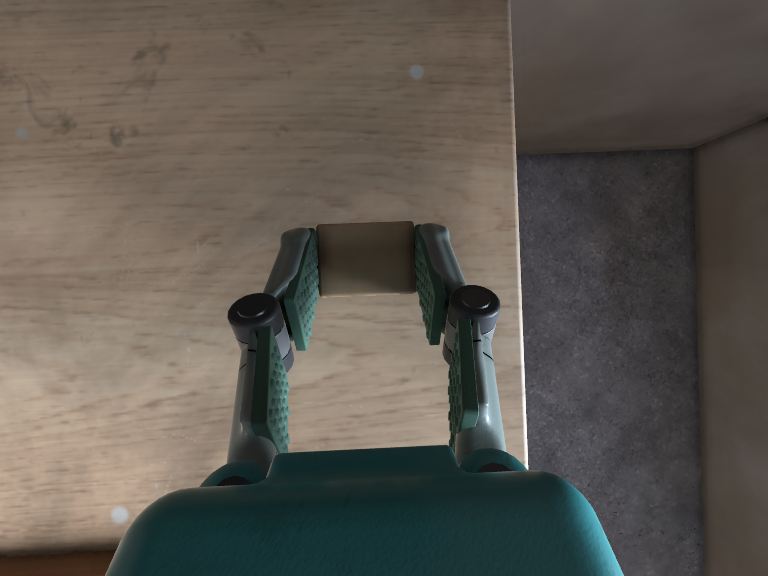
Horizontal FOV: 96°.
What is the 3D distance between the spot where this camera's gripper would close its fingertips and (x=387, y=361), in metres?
0.09

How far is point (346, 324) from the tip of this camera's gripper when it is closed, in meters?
0.08

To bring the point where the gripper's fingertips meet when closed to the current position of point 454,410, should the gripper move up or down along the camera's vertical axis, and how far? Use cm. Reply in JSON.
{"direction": "down", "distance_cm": 3.7}

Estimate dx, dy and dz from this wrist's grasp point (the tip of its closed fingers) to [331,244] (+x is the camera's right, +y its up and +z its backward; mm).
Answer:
(-14, 11, -4)

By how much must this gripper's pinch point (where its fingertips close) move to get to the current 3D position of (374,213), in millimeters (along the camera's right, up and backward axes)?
(1, 38, -73)

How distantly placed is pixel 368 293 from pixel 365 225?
1.09 inches

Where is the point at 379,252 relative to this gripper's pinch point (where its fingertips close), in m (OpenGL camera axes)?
(0.005, 0.008, -0.005)

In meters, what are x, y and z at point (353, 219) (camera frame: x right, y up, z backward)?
(-0.018, 0.041, -0.209)

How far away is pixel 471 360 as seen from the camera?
87 mm

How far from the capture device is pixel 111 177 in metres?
0.20

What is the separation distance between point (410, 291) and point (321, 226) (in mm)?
45

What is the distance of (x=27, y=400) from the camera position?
20.5 cm

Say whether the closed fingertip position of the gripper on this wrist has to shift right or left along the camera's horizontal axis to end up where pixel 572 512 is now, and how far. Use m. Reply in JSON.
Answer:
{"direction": "right", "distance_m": 0.033}

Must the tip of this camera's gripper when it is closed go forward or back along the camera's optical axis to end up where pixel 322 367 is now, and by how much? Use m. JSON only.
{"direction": "forward", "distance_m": 0.074}

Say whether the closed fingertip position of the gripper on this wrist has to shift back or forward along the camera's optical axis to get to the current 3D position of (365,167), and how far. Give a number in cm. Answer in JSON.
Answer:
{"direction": "forward", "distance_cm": 7.2}

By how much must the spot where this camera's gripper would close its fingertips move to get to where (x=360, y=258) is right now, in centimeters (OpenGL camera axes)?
(-0.3, 0.5, -0.5)

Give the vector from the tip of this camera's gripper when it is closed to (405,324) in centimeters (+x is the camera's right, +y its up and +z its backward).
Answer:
(2.0, -2.9, -7.5)

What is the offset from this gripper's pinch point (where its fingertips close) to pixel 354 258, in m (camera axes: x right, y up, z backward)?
(-0.005, 0.005, -0.005)

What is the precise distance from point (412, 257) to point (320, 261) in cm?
3.7

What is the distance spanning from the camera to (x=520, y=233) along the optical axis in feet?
3.61
